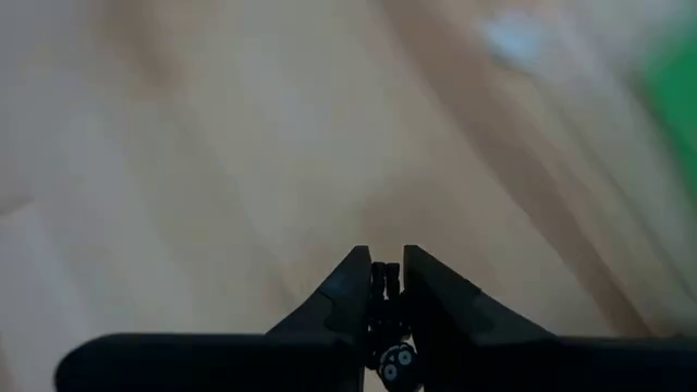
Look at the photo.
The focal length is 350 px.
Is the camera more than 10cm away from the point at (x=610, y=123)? Yep.
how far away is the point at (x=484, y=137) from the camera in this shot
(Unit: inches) The point at (x=484, y=137) appears at a camera distance of 7.0in.
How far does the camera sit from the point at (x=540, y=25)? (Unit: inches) In this image, the depth of the point at (x=540, y=25) is roughly 7.3in.
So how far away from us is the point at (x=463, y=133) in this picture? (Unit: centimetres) The range from the camera to the point at (x=463, y=133) is 17.9cm.
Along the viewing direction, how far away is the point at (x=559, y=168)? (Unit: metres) Measured from the camera, the point at (x=559, y=168) is 0.176m away.
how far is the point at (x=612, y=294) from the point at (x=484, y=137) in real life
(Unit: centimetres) The real-world distance between the point at (x=484, y=137) and the point at (x=612, y=294) is approximately 9.8cm.
